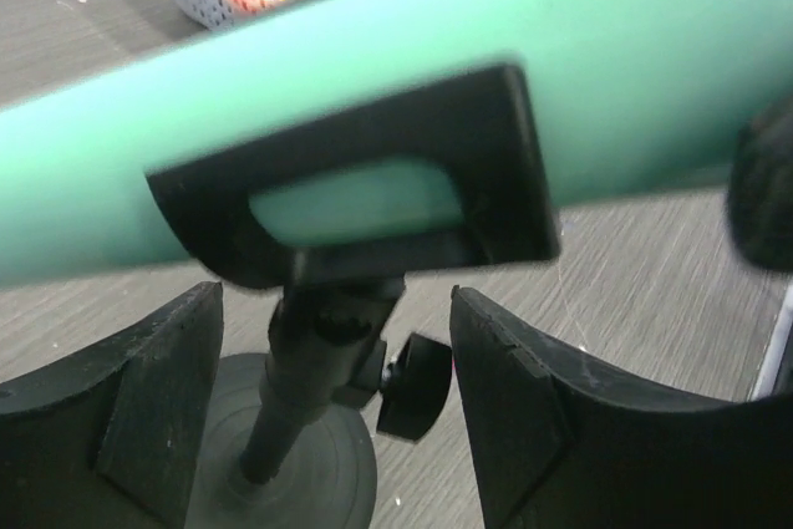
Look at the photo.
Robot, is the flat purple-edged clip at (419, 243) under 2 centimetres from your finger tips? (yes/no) I'd need a view that shows the flat purple-edged clip, and this one doesn't.
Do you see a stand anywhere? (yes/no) Yes.
